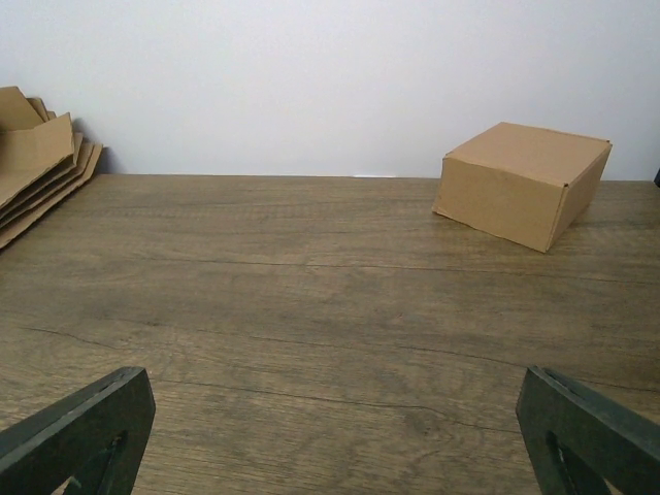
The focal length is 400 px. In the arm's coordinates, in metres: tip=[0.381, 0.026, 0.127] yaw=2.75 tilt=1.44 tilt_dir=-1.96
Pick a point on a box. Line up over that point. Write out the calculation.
Box: pixel (517, 183)
Going straight down, the gripper lands: below the picture
Error right in the picture ~ 0.141 m
Error up in the picture ~ 0.229 m
Picture right, in the arm's axes = (cos(yaw), sin(yaw)) = (cos(2.75), sin(2.75)) = (-0.924, 0.382)
Picture up, in the arm's axes = (-sin(yaw), cos(yaw)) = (-0.382, -0.924)
Move = error right * picture right + error up * picture up = 0.141 * (-0.924, 0.382) + 0.229 * (-0.382, -0.924) = (-0.218, -0.158) m
New position = tip + move = (0.381, 0.026) + (-0.218, -0.158) = (0.163, -0.132) m
Distance to move = sqrt((-0.218)**2 + (-0.158)**2) = 0.269 m
Already lined up (within 0.02 m)? 0.269 >= 0.02, so no
